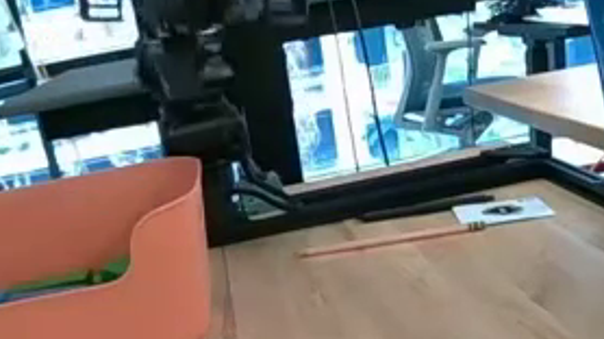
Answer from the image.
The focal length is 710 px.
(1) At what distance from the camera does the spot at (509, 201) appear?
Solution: around 72.9 cm
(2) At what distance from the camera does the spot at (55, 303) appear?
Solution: around 47.6 cm
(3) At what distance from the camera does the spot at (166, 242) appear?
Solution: around 48.9 cm
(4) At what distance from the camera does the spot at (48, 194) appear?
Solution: around 62.5 cm
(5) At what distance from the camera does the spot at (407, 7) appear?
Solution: around 114.3 cm
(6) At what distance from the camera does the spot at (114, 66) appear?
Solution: around 119.2 cm
